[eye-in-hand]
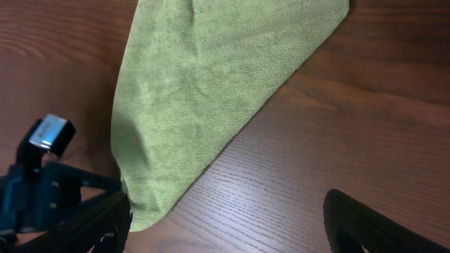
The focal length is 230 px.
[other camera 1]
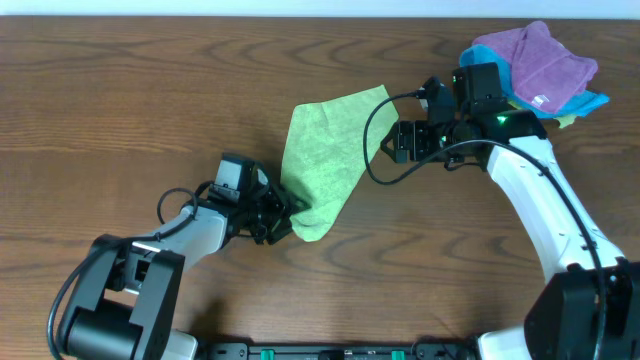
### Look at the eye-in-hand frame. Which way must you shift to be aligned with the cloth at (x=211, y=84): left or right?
left

